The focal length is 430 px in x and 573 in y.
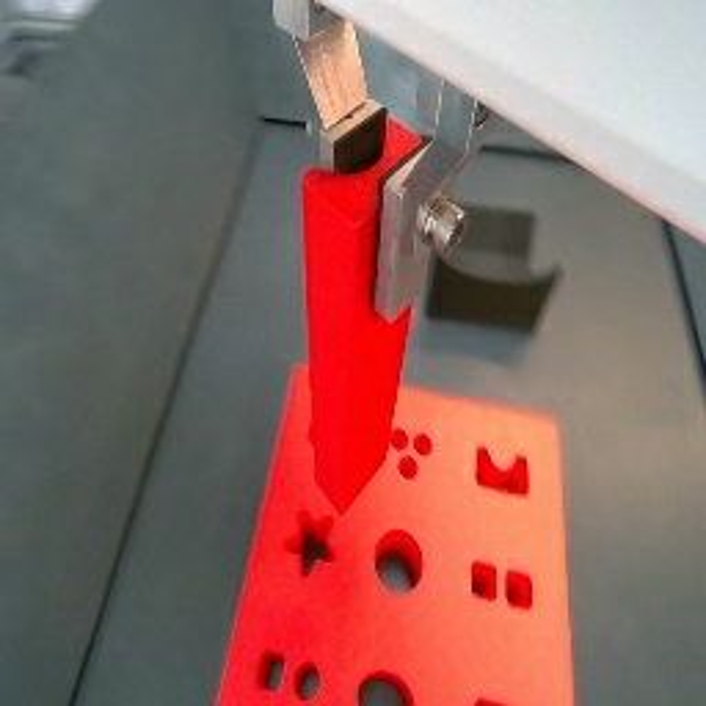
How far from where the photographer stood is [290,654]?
0.29 m

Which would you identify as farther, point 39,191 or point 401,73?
point 401,73

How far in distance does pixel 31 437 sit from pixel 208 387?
0.15 m

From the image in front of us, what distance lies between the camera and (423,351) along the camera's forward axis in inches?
17.80

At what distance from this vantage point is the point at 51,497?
32.7 centimetres

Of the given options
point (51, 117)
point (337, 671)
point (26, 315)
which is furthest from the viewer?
point (51, 117)

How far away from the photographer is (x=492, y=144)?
23.25 inches

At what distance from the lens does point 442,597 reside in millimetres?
305

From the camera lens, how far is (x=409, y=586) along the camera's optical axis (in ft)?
1.12

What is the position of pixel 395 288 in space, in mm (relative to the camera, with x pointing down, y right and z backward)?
(-16, 16, -133)

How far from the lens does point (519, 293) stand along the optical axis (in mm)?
424

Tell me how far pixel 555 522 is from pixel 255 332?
1.022 ft

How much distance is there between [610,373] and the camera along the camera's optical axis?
1.442 feet

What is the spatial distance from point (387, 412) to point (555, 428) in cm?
22.0

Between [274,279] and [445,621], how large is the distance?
31.9cm

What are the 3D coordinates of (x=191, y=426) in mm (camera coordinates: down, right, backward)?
(51, -148, -416)

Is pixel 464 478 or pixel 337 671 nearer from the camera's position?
pixel 337 671

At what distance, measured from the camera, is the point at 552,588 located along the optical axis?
1.006 ft

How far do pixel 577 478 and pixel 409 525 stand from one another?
0.583ft

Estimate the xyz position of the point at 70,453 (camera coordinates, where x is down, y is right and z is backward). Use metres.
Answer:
(0.059, -0.220, -0.342)

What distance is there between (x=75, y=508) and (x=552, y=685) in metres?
0.36

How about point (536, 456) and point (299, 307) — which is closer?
point (536, 456)

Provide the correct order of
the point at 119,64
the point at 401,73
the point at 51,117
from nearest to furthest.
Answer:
the point at 51,117
the point at 119,64
the point at 401,73
